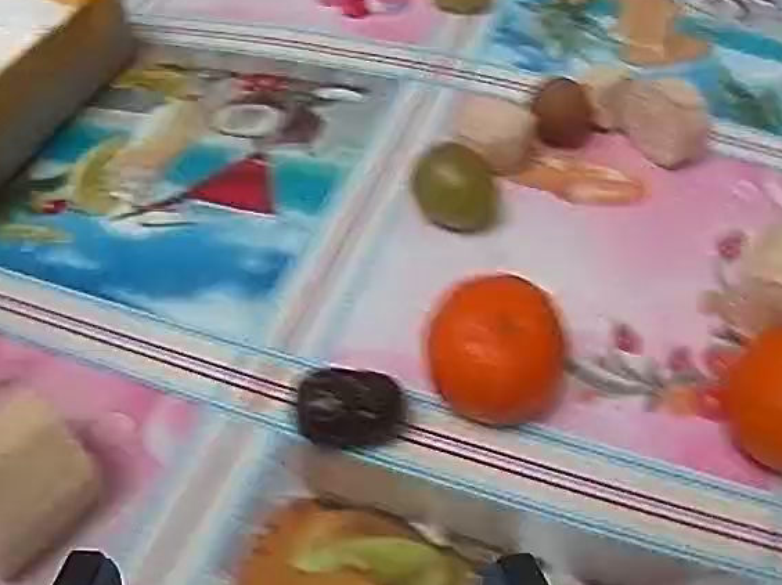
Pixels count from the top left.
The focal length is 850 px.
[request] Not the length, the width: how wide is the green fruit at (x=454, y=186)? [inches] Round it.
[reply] 1 inch
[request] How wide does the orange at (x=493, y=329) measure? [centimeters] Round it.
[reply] 3 centimeters
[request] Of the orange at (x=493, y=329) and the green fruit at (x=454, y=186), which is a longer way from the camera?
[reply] The green fruit
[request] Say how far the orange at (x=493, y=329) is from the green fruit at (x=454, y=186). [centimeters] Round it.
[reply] 6 centimeters
